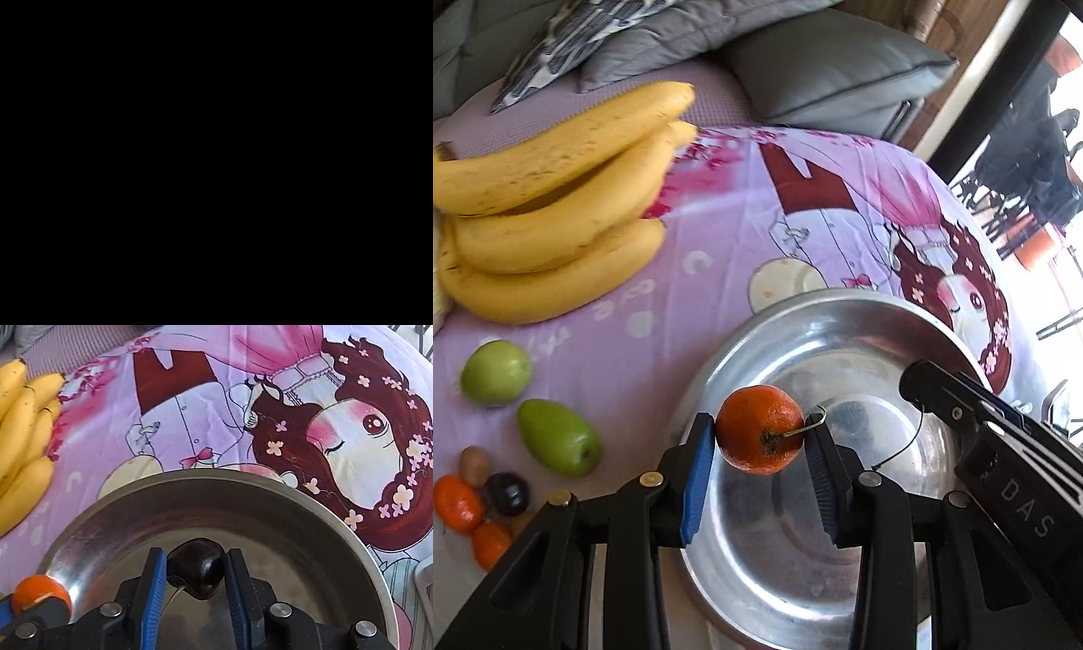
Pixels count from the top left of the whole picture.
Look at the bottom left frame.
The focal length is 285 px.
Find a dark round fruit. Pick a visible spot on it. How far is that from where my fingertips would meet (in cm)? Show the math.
Where the fingertips would meet: pixel (194, 559), depth ≈ 12.9 cm
Dark round fruit: pixel (198, 568), depth ≈ 12.4 cm
Ahead = object depth − fingertip depth = 12.4 − 12.9 = -0.5 cm
Right of the fingertips ≈ 0.2 cm
Down from the fingertips ≈ 0.3 cm
Total distance = √(ahead² + right² + down²) = √((-0.5)² + 0.2² + 0.3²) = 0.6 cm
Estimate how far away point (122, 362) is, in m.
0.32
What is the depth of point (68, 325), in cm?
41.7
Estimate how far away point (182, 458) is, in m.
0.22
